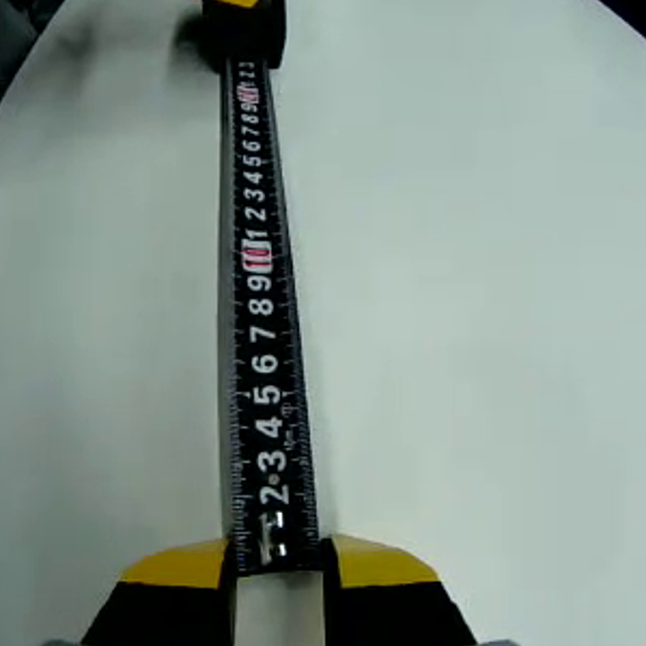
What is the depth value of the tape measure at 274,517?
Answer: 4.6 inches.
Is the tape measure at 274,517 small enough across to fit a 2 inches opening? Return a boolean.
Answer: True
